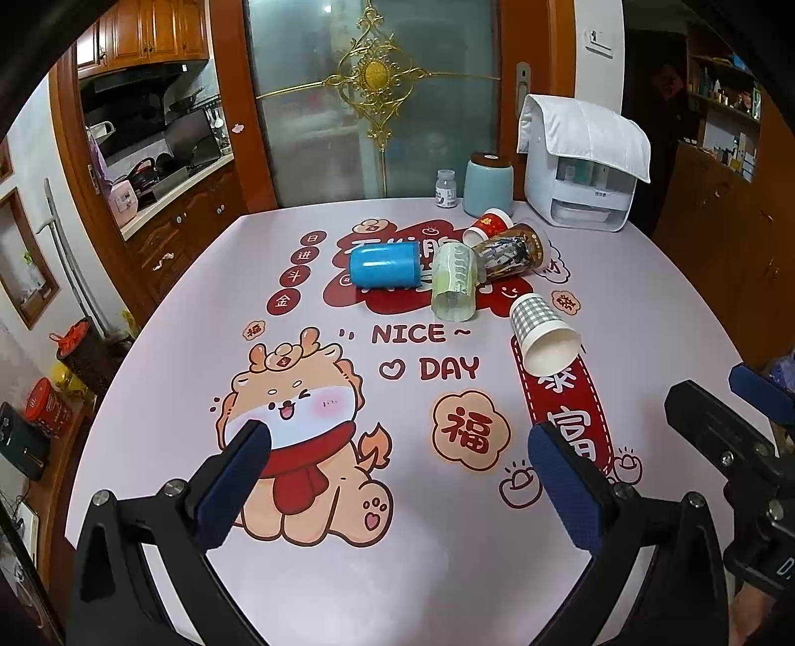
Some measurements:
(1) If you kept only the pixel columns with index below width / 2, would the grey-checked paper cup at (x=543, y=332) still be visible? Answer in JSON.
Solution: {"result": "no"}
(2) For a time-of-flight sensor at the lens, would the grey-checked paper cup at (x=543, y=332) or the small red paper cup at (x=487, y=225) return its echo earlier? Answer the grey-checked paper cup at (x=543, y=332) or the small red paper cup at (x=487, y=225). Answer in JSON.
Solution: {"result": "the grey-checked paper cup"}
(3) Suppose the picture is drawn on a screen starting at its bottom row. Which shows up first, the brown lid at (x=490, y=157) or the translucent pale green cup at (x=453, y=288)? Answer in JSON.
Solution: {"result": "the translucent pale green cup"}
(4) Which way do you tap the grey-checked paper cup at (x=543, y=332), right or left in this view, to open the gap between it and the blue plastic cup at (x=381, y=267)? Answer in JSON.
Solution: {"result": "right"}
